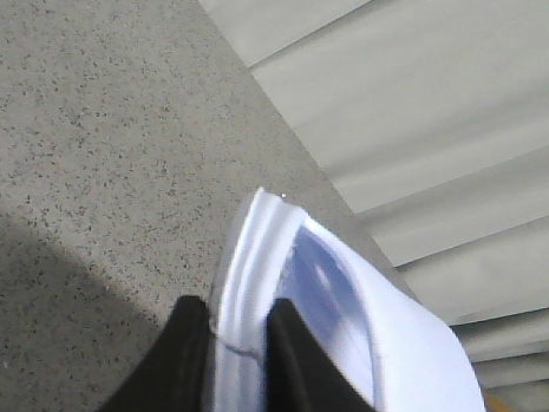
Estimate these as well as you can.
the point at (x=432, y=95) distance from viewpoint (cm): 62.7
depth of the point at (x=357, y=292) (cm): 15.7
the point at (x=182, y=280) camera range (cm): 37.6
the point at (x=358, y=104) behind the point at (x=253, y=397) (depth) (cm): 53.6
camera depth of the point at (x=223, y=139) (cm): 48.7
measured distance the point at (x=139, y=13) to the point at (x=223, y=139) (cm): 12.2
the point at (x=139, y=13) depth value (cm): 42.6
